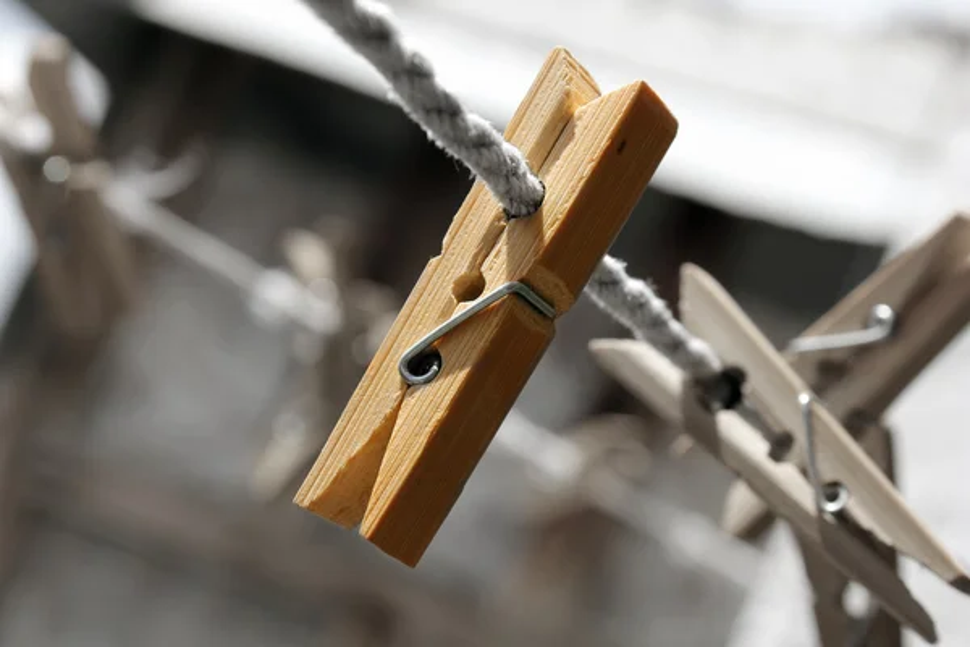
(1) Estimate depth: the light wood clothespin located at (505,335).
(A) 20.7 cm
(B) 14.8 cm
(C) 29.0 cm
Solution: A
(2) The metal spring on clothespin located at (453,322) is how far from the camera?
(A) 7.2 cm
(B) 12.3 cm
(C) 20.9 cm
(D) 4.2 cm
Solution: C
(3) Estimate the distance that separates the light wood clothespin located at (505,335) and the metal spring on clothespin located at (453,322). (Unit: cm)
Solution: 0.7 cm
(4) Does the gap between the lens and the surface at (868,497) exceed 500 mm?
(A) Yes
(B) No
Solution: B
